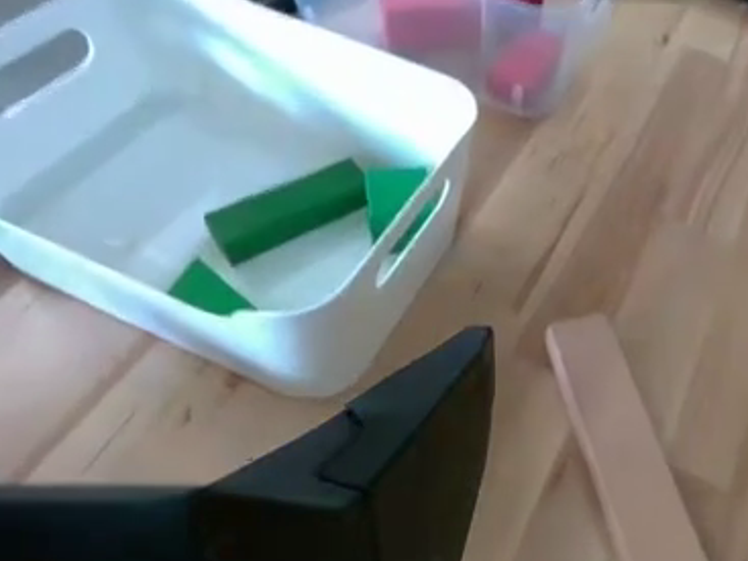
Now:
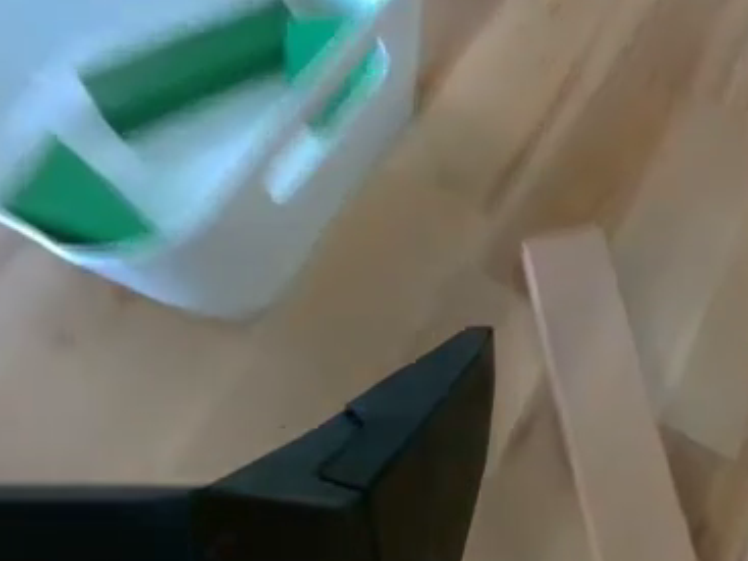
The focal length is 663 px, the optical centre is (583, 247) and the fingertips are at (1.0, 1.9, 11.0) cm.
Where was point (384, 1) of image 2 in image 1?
[456, 151]
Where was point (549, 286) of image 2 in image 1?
[570, 358]
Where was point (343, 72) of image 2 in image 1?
[430, 198]
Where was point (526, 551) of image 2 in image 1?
out of view
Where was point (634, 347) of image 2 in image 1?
[641, 403]
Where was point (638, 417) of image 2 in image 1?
[650, 454]
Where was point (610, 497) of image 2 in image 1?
[633, 516]
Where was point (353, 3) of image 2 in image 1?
[410, 161]
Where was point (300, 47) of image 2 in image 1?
[377, 190]
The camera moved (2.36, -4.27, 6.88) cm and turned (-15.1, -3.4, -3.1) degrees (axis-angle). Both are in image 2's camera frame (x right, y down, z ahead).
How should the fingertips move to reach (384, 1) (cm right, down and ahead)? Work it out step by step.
Same point in image 1: (456, 151)
Lens distortion: small
With the camera's turn undone = (456, 151) rotated by (15.1, 3.4, 3.1) degrees = (499, -43)
Parallax in x = 499 − 384 = 115 px
Pixels from centre = 499 − 583 = -84 px
Depth = (focal length × move right − pixels from centre × move ahead) / parallax = (663 × 2.36 − (-84) × 6.88) / 115 = (1564.68 − (-577.92)) / 115 = 2142.6 / 115 = 18.6 cm
Right of the camera = (x − centre x) × depth / focal length = (384 − 583) × 18.6 / 663 = -5.6 cm
Down from the camera = (y − centre y) × depth / focal length = (1 − 247) × 18.6 / 663 = -6.9 cm
From the fingertips = (right, down, depth) − fingertips = (-5.6, -6.9, 18.6) − (1.0, 1.9, 11.0) = (-6.6, -8.8, 7.6) cm
Between the fingers? no
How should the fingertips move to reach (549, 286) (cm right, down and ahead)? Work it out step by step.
Same point in image 1: (570, 358)
Lens distortion: small
With the camera's turn undone = (570, 358) rotated by (15.1, 3.4, 3.1) degrees = (608, 182)
Parallax in y = 182 − 286 = -104 px
Pixels from centre = 182 − 247 = -65 px
Depth = (focal length × move down − pixels from centre × move ahead) / parallax = (663 × (-4.27) − (-65) × 6.88) / (-104) = (-2831.01 − (-447.2)) / (-104) = -2383.81 / (-104) = 22.9 cm
Right of the camera = (x − centre x) × depth / focal length = (549 − 583) × 22.9 / 663 = -1.2 cm
Down from the camera = (y − centre y) × depth / focal length = (286 − 247) × 22.9 / 663 = 1.3 cm
From the fingertips = (right, down, depth) − fingertips = (-1.2, 1.3, 22.9) − (1.0, 1.9, 11.0) = (-2.2, -0.6, 11.9) cm
Between the fingers? no
